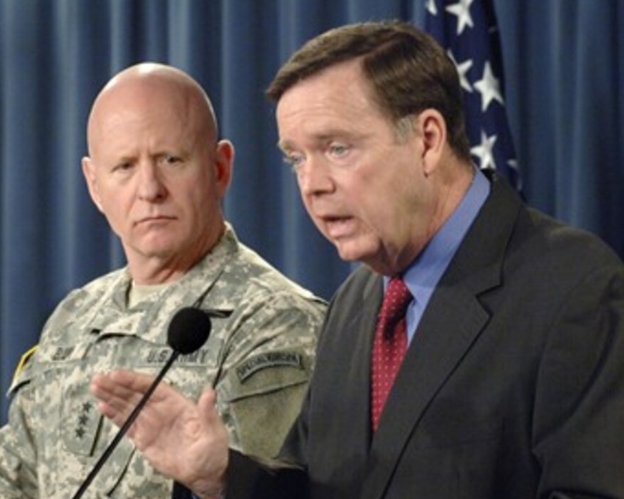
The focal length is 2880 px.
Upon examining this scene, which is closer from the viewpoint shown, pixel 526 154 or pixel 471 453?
pixel 471 453

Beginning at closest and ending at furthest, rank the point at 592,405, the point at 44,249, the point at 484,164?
the point at 592,405, the point at 484,164, the point at 44,249

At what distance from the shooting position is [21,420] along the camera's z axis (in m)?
5.87

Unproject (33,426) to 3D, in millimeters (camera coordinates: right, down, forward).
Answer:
(-563, 359, 5835)

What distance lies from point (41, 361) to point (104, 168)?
0.41 m

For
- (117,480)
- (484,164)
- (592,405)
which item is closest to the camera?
(592,405)

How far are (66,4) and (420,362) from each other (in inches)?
186

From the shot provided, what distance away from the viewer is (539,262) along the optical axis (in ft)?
13.8

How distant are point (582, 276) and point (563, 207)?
3365mm

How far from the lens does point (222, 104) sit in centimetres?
833

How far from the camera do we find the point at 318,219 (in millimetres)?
4335

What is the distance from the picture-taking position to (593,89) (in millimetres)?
7328

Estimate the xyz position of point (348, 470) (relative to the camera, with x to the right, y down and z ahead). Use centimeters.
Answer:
(6, 34, 441)

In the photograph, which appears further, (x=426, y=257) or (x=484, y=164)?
(x=484, y=164)

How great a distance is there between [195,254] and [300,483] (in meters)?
1.22

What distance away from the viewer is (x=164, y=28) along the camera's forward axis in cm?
862

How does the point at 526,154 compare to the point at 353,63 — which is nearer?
the point at 353,63

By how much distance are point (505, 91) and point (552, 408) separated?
3.64 m

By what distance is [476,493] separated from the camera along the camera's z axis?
161 inches

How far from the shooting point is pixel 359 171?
4.29 meters

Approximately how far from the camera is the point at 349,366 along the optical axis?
4.58 meters

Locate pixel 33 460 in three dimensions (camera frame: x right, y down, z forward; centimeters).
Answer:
(-56, 43, 582)

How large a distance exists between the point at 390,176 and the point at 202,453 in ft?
1.68
